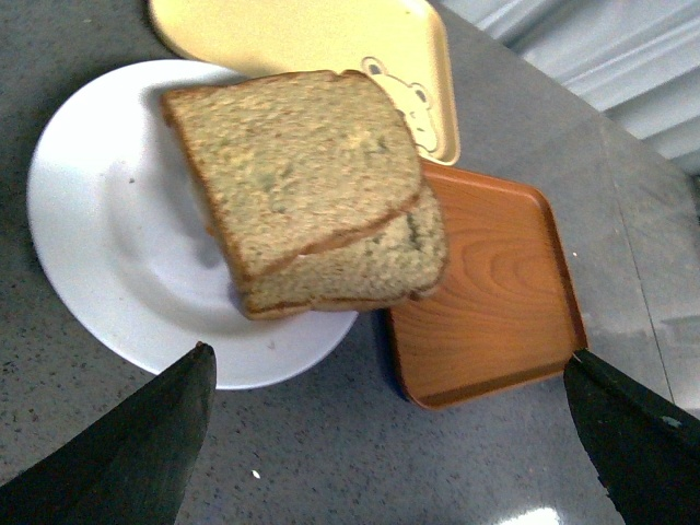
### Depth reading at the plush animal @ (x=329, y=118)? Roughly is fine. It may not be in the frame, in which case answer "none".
none

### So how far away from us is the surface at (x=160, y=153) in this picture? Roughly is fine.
25 cm

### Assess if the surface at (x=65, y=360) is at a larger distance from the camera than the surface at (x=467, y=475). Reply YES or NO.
NO

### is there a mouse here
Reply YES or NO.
NO

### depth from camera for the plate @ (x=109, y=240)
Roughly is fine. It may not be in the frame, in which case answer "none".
22 cm

